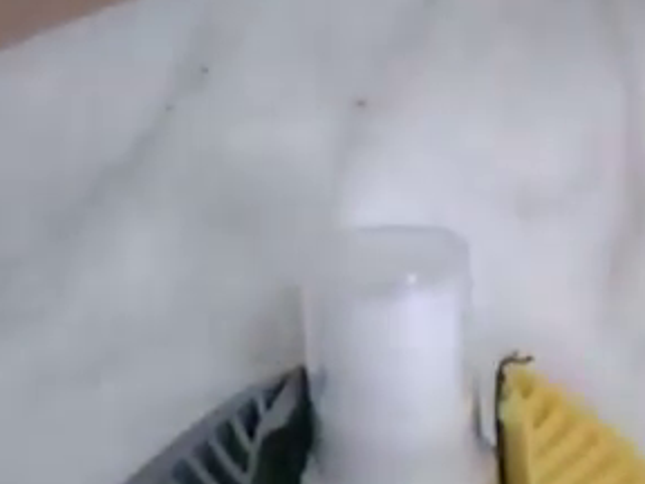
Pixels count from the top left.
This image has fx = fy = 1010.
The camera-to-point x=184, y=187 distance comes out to 14.0 centimetres.
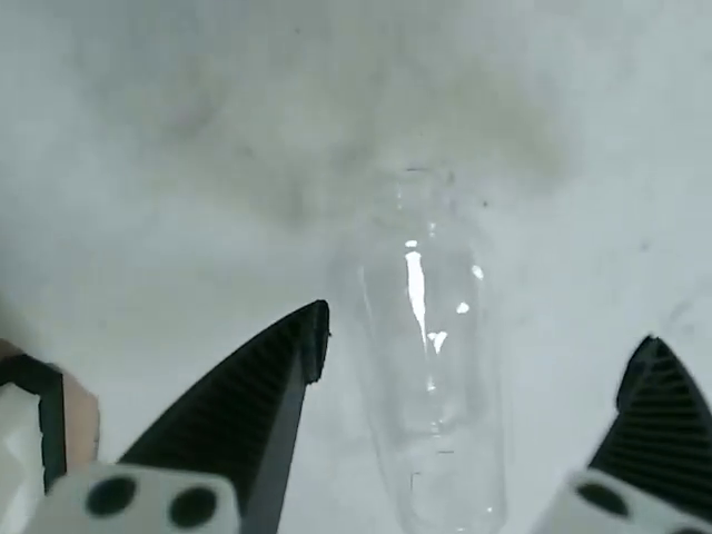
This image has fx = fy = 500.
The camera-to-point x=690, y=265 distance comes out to 17.8 centimetres.
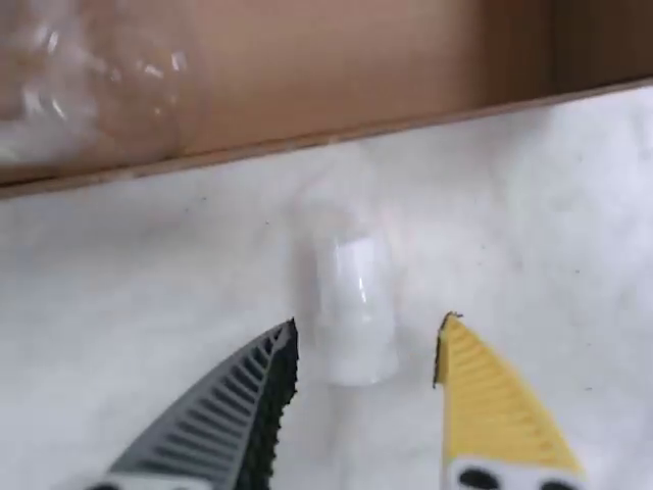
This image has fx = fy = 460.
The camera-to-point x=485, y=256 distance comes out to 17.4 centimetres.
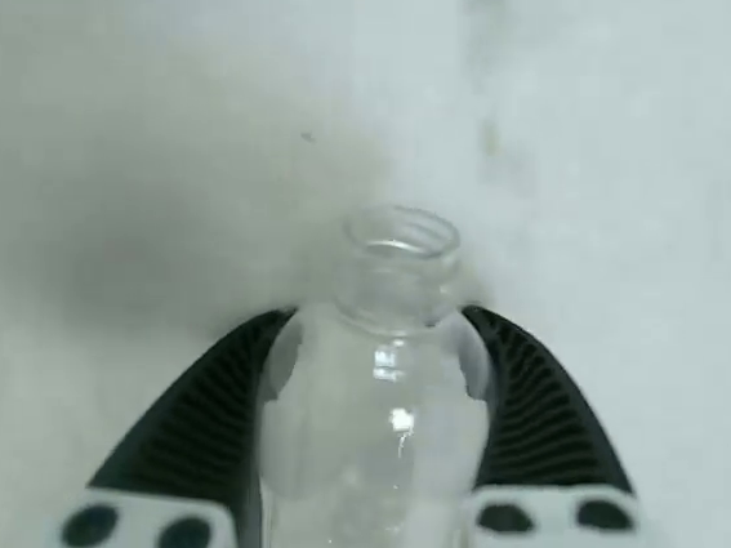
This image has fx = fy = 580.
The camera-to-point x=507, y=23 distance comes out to 11.3 centimetres.
